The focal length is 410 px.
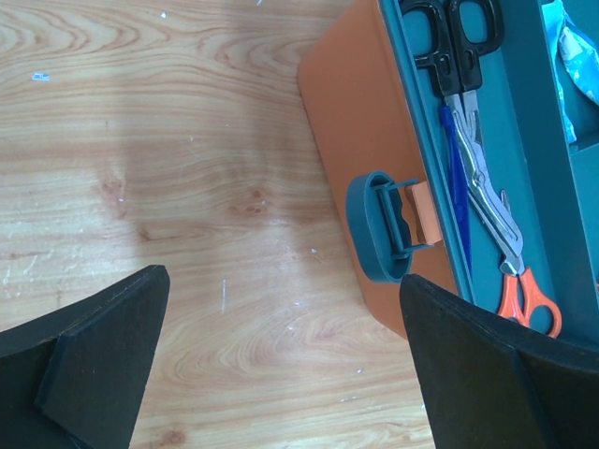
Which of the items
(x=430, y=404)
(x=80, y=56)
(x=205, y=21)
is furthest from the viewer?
(x=205, y=21)

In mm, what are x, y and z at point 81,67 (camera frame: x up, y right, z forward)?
(95, -132, 238)

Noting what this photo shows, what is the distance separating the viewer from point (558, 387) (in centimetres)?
6.5

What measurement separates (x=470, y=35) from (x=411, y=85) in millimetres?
62

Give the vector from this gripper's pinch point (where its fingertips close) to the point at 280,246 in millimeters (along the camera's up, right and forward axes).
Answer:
(4, -7, 137)

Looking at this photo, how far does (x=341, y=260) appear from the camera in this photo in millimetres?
302

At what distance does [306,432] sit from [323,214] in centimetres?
16.5

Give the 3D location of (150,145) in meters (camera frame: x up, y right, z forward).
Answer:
(0.050, -0.095, 0.254)

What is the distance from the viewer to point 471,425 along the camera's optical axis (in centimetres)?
9.4

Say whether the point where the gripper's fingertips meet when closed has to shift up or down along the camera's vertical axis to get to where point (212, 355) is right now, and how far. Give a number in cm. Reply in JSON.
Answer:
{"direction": "down", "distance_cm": 7.1}

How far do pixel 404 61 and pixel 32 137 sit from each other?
213 millimetres

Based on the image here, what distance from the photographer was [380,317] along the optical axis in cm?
29.1

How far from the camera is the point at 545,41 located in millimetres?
189

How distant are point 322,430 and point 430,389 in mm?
219

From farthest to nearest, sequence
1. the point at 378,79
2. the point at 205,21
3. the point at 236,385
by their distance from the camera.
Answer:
the point at 236,385 > the point at 205,21 > the point at 378,79

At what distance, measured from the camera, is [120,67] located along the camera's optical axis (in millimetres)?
245

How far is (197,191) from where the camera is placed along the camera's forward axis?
265mm

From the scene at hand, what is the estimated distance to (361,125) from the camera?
214mm

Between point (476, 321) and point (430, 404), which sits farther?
point (430, 404)

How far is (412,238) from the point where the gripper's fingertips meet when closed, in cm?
6.7

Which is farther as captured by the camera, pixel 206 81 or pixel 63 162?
pixel 206 81

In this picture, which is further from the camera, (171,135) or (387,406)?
(387,406)

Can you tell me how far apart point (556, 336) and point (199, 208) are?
0.742 ft

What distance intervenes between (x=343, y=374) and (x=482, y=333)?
0.237 metres

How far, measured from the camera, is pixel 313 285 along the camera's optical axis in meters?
0.296

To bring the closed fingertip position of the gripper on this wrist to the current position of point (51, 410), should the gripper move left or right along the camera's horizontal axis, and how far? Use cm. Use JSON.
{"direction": "left", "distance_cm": 4.1}

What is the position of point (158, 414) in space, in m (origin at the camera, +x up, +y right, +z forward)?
(-0.129, -0.096, 0.267)
